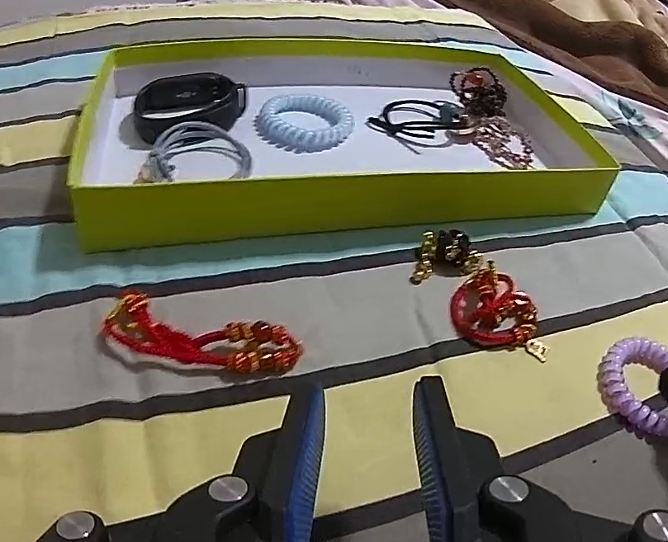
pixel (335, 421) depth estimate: 0.164 m
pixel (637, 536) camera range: 0.061 m
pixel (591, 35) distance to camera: 0.640 m
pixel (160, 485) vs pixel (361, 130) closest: Pixel (160, 485)
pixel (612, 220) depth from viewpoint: 0.270 m
